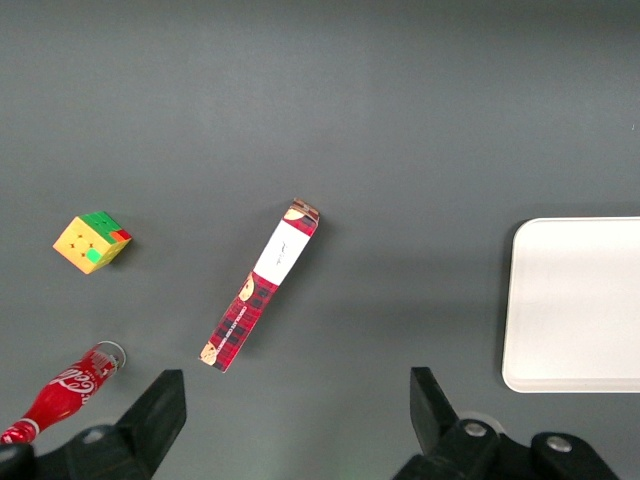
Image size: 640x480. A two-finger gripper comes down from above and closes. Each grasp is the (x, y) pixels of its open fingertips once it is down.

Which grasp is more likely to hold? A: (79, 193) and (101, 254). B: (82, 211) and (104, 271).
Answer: B

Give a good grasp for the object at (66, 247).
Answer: [[68, 219], [121, 263]]

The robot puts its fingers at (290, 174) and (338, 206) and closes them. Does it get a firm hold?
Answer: No

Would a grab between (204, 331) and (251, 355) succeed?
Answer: No

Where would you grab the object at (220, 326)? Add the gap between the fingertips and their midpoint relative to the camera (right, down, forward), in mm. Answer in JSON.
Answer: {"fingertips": [[240, 274], [279, 297]], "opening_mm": 57, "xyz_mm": [-80, 53, 498]}

